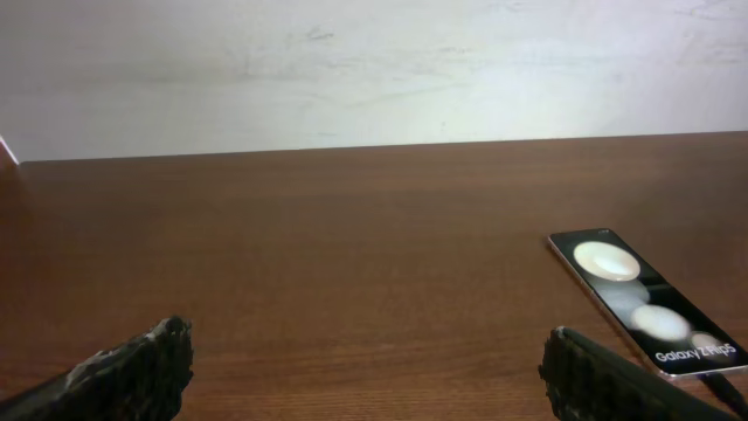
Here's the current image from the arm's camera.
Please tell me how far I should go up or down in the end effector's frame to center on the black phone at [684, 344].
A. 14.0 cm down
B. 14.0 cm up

A

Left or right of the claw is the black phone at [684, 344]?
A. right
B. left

A

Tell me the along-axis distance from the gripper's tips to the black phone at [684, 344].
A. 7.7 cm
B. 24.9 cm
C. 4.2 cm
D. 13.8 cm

D

